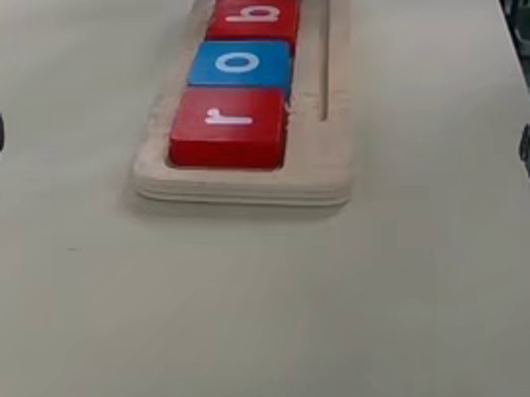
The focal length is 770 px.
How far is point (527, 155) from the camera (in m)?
0.10
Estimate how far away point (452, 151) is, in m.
0.23
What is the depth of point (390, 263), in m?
0.20
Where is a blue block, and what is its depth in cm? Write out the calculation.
Location: (257, 63)
Endpoints: (190, 69), (290, 69)
Size in the image = 290 - 190 = 100 px
Physical size ≈ 3.2 cm
Depth = focal length × physical size / size in the image = 770 × 3.2 / 100 = 24.6 cm
